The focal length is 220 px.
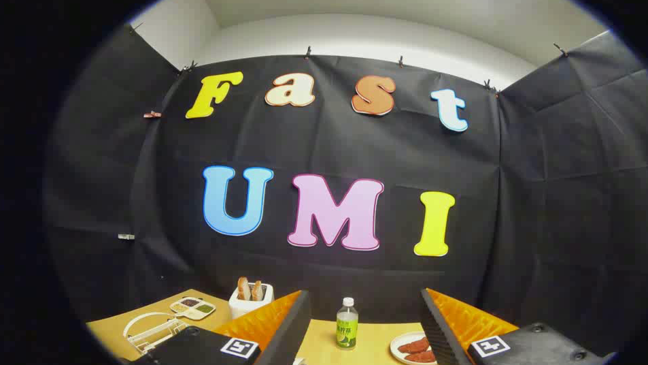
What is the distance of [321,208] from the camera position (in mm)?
809

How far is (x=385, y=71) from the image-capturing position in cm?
93.4

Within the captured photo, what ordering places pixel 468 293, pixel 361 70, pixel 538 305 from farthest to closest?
pixel 361 70 > pixel 468 293 > pixel 538 305

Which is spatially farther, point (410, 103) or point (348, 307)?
point (410, 103)

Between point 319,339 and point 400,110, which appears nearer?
point 319,339

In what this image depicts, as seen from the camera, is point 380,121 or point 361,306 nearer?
point 361,306

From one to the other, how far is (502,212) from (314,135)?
2.993ft

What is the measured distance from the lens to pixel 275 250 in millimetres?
787

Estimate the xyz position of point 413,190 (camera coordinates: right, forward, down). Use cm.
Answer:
(34.6, 81.4, 3.1)

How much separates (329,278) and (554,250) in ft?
2.961

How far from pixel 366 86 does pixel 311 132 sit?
35.6 centimetres

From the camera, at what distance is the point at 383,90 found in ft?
2.985

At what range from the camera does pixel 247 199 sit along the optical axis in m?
0.828

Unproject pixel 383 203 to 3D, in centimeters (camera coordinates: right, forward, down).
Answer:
(22.2, 80.6, 9.1)

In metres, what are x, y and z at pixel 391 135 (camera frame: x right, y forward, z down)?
(0.269, 0.864, -0.224)

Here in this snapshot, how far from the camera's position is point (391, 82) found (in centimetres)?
91.8

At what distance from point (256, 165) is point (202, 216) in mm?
331

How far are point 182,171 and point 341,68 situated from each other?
905 mm

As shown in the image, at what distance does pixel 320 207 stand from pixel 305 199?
64mm

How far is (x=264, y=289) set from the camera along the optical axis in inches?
24.74

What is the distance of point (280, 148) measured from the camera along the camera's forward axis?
868 millimetres

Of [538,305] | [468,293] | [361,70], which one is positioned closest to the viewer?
[538,305]

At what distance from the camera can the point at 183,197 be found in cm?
85.0
